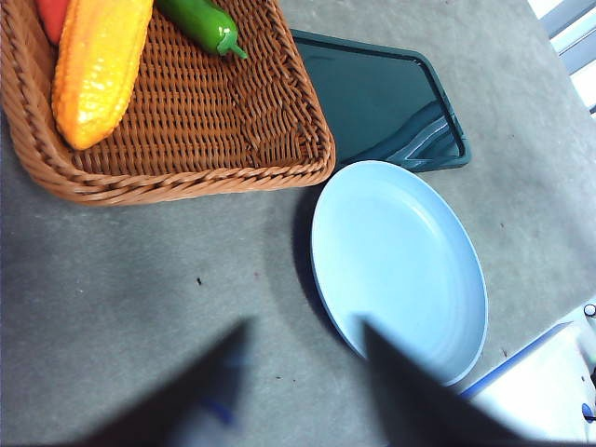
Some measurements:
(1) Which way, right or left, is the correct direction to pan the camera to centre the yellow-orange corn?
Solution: left
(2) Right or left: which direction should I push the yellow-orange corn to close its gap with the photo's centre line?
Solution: right
